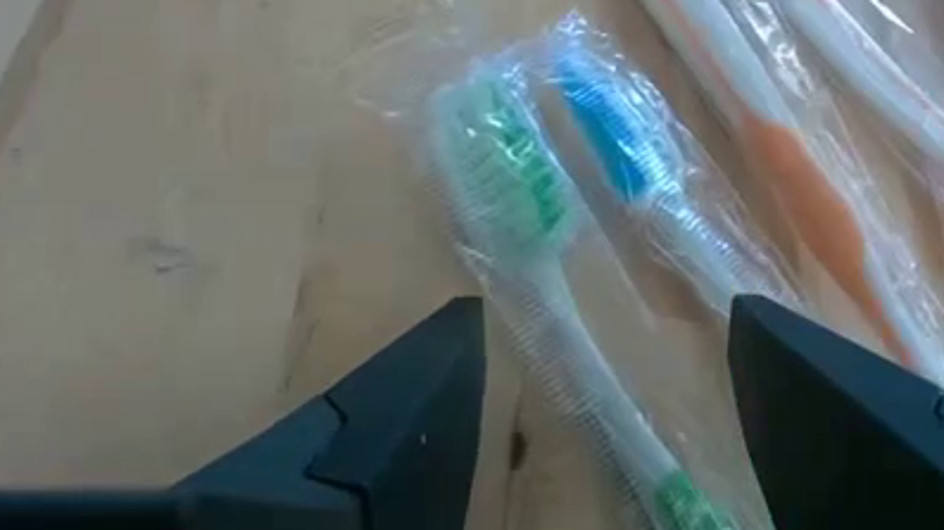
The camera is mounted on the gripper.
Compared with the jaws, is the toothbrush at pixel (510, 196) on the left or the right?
left
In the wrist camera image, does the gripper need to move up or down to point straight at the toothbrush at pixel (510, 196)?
up
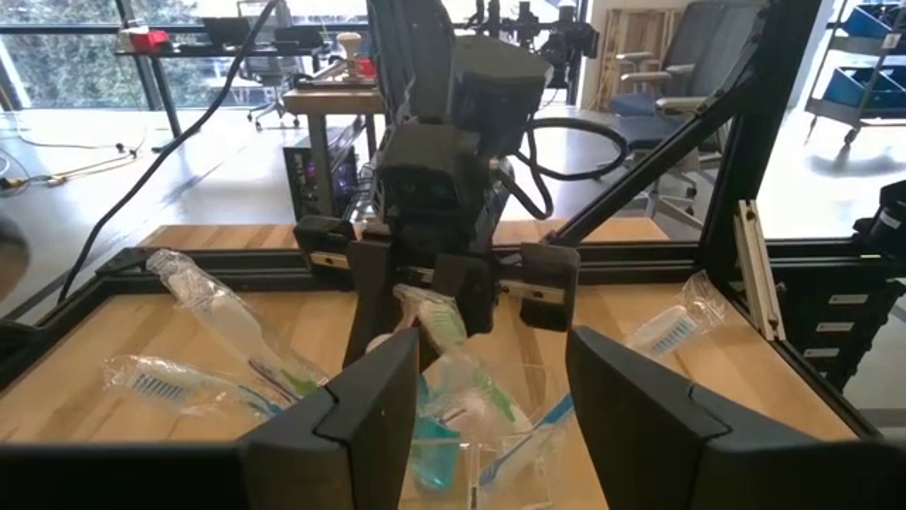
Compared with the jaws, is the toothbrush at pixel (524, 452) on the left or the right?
right
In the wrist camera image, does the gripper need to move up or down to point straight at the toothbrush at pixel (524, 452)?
down
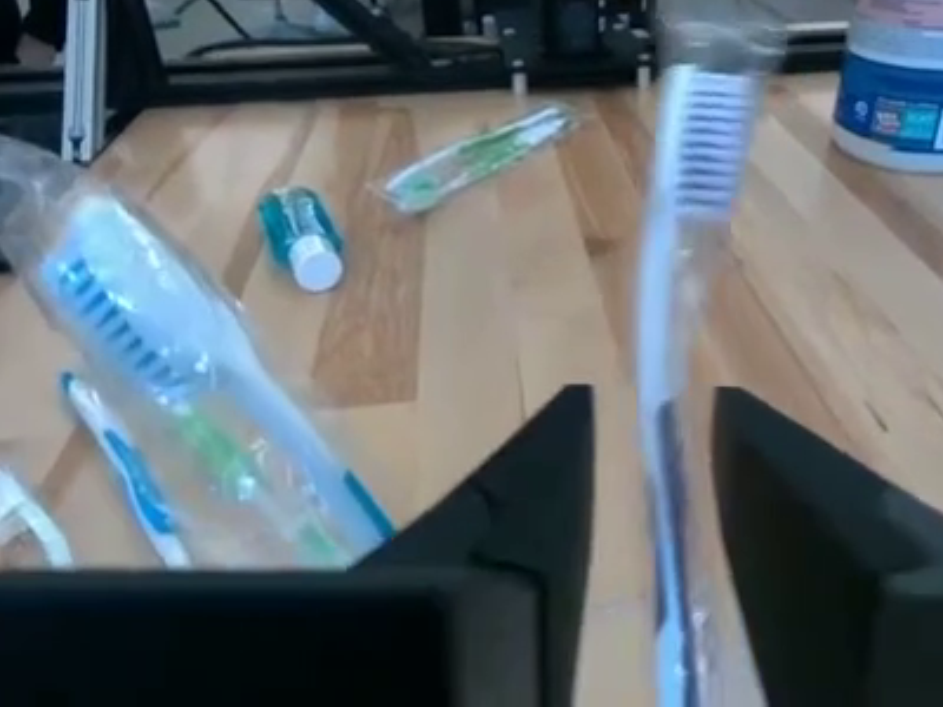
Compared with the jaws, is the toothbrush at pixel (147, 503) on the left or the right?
left
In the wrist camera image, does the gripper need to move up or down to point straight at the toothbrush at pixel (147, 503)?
down
